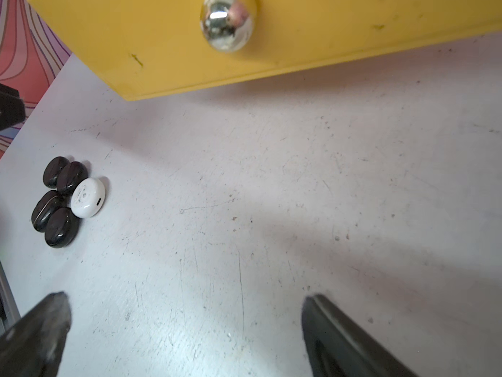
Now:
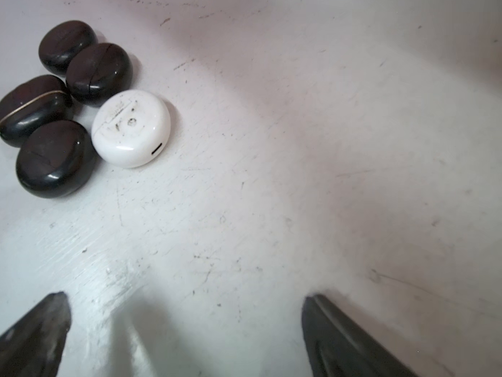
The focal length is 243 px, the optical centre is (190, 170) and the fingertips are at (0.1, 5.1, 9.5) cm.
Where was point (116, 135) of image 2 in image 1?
[79, 204]
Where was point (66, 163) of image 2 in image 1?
[64, 226]
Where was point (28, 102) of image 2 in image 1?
[43, 208]
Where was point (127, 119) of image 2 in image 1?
[82, 195]
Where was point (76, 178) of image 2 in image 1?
[70, 231]
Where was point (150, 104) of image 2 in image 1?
[90, 183]
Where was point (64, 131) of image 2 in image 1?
[60, 213]
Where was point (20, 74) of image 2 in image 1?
[37, 196]
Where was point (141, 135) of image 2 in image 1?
[89, 199]
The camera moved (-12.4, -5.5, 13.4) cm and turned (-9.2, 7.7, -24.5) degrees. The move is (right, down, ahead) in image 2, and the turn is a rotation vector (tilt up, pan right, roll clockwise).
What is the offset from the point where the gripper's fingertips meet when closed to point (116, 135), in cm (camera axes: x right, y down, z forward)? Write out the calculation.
Same point in image 1: (79, 204)
Lens distortion: small
Without the rotation = (79, 204) rotated by (9.2, -7.7, 24.5) degrees = (41, 107)
Disparity in x = 41 - 116 = -75 px
Pixels from centre = 41 - 190 = -149 px
Depth = (focal length * move right - pixels from centre * move ahead) / disparity = (243 * (-12.4) - (-149) * 13.4) / (-75) = (-3013.2 - (-1996.6)) / (-75) = -1016.6 / (-75) = 13.6 cm
Right of the camera = (x - centre x) * depth / focal length = (116 - 190) * 13.6 / 243 = -4.1 cm
Down from the camera = (y - centre y) * depth / focal length = (135 - 170) * 13.6 / 243 = -2.0 cm
From the fingertips = (right, down, depth) - fingertips = (-4.1, -2.0, 13.6) - (0.1, 5.1, 9.5) = (-4.2, -7.1, 4.1) cm
Between the fingers? no
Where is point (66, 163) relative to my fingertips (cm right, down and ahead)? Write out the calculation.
Same point in image 1: (64, 226)
Lens distortion: small
Without the rotation = (64, 226) rotated by (9.2, -7.7, 24.5) degrees = (16, 122)
Disparity in x = 16 - 66 = -50 px
Pixels from centre = 16 - 190 = -174 px
Depth = (focal length * move right - pixels from centre * move ahead) / disparity = (243 * (-12.4) - (-174) * 13.4) / (-50) = (-3013.2 - (-2331.6)) / (-50) = -681.6 / (-50) = 13.6 cm
Right of the camera = (x - centre x) * depth / focal length = (66 - 190) * 13.6 / 243 = -6.9 cm
Down from the camera = (y - centre y) * depth / focal length = (163 - 170) * 13.6 / 243 = -0.4 cm
From the fingertips = (right, down, depth) - fingertips = (-6.9, -0.4, 13.6) - (0.1, 5.1, 9.5) = (-7.0, -5.5, 4.1) cm
Between the fingers? no
